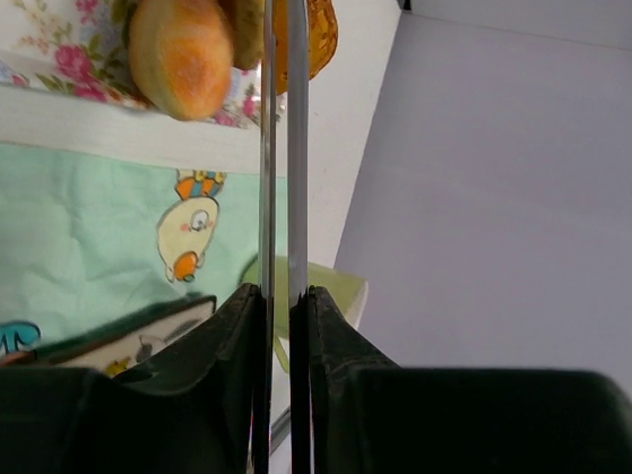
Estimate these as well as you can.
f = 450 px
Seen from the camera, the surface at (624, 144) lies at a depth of 66.3 centimeters.
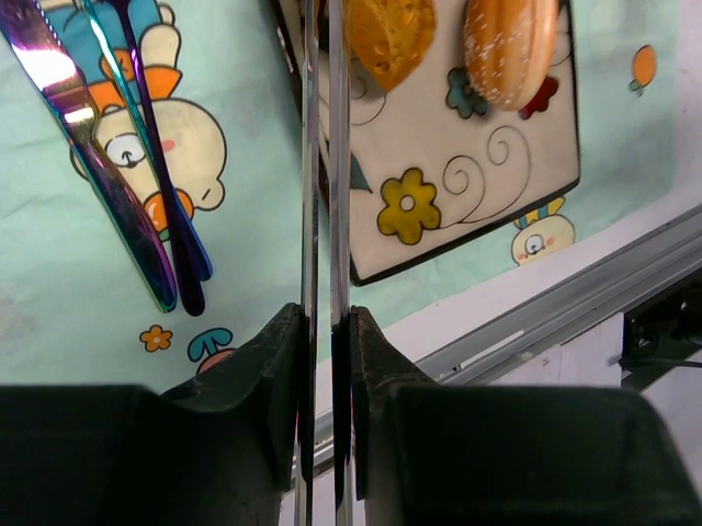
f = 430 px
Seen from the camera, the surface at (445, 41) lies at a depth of 26.8 centimeters.
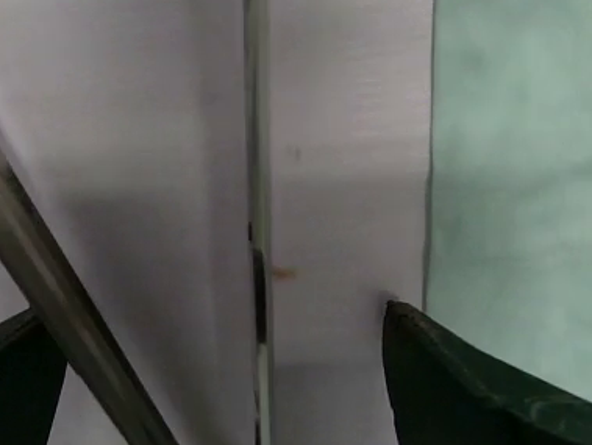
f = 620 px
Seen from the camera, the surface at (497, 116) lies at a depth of 13.1 centimeters.
